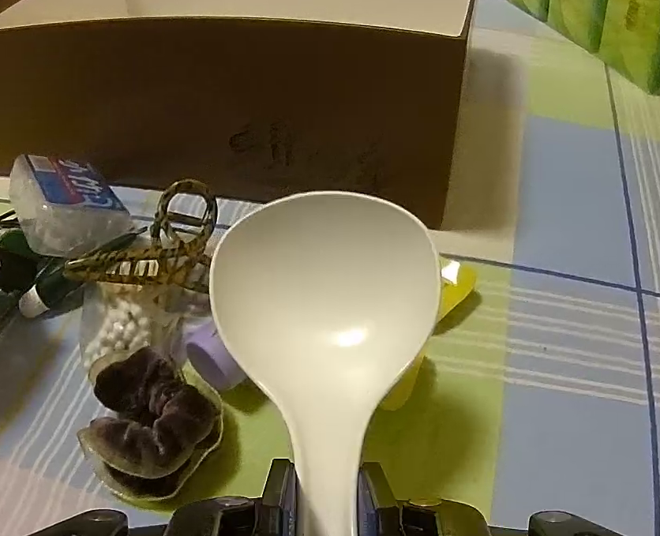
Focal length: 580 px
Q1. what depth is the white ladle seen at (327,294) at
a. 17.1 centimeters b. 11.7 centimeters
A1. a. 17.1 centimeters

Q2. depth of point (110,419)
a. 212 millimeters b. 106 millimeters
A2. a. 212 millimeters

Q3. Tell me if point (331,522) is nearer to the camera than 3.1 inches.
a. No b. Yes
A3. a. No

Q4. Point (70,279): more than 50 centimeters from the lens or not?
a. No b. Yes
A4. a. No

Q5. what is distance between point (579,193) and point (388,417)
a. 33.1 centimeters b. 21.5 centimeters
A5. b. 21.5 centimeters

